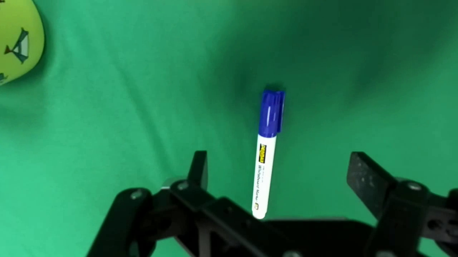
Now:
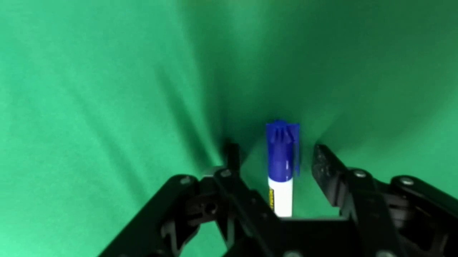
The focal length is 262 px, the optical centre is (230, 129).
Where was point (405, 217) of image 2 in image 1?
on the gripper
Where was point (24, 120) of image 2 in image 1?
[81, 89]
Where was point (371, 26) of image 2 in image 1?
[334, 26]
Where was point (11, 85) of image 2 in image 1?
[75, 62]
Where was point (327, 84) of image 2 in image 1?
[303, 68]
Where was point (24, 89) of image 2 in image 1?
[83, 65]
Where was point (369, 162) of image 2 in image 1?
[337, 130]
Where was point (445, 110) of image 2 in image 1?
[392, 90]
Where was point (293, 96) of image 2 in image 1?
[278, 76]
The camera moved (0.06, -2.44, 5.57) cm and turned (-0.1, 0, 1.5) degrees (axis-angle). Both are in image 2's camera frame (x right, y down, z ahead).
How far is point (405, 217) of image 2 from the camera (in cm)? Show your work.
Same point in image 1: it moves with the camera, so can't triangulate
Depth by eye ≈ 11.6 cm
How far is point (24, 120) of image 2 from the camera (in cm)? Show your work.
Same point in image 1: (81, 89)
Lens distortion: small
Corrected for the turn = (81, 89) rotated by (0.1, 0, -1.5) degrees = (80, 92)
Parallax in x = 80 - 24 = 56 px
Pixels from centre = 80 - 230 = -150 px
Depth = (focal length · move right - pixels from centre · move ahead) / parallax = (262 · 0.06 - (-150) · 5.57) / 56 = (15.72 - (-835.5)) / 56 = 851.22 / 56 = 15.2 cm
